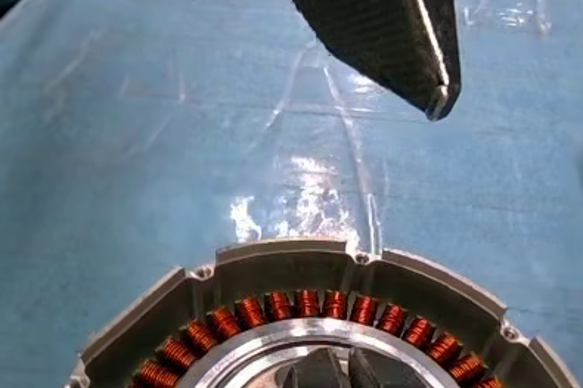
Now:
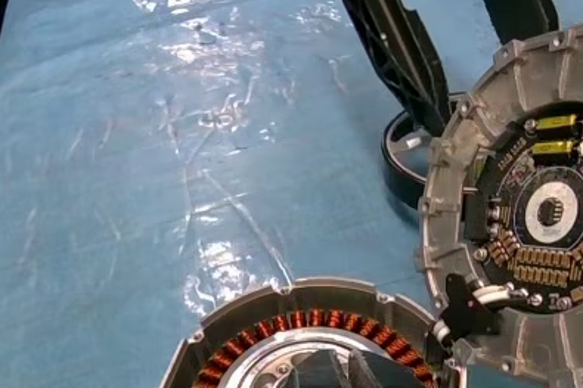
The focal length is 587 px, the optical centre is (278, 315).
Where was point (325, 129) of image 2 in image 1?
[501, 70]
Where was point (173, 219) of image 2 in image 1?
[259, 105]
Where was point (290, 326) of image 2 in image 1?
[347, 316]
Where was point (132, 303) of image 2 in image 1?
[155, 189]
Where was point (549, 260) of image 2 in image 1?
out of view
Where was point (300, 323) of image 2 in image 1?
[364, 318]
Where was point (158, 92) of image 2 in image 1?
out of view
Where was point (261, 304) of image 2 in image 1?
[320, 264]
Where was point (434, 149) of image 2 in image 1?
out of view
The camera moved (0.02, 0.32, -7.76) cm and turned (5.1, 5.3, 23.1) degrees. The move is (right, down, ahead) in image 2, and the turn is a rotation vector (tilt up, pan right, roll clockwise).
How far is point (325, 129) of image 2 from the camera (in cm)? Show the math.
Match in image 1: (501, 70)
Lens distortion: small
Without the rotation = (501, 70) rotated by (-5.1, -5.3, -23.1) degrees = (339, 80)
Parallax in y = 80 - 129 = -49 px
Pixels from centre = 80 - 315 = -235 px
Depth = (focal length * move down - pixels from centre * move ahead) / parallax = (587 * 0.32 - (-235) * (-7.76)) / (-49) = (187.84 - 1823.6) / (-49) = -1635.76 / (-49) = 33.4 cm
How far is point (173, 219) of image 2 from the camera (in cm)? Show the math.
Match in image 1: (259, 105)
Lens distortion: small
Without the rotation = (259, 105) rotated by (-5.1, -5.3, -23.1) degrees = (137, 193)
Parallax in x = 137 - 173 = -36 px
Pixels from centre = 137 - 278 = -141 px
Depth = (focal length * move right - pixels from centre * move ahead) / parallax = (587 * 0.02 - (-141) * (-7.76)) / (-36) = (11.74 - 1094.16) / (-36) = -1082.42 / (-36) = 30.1 cm
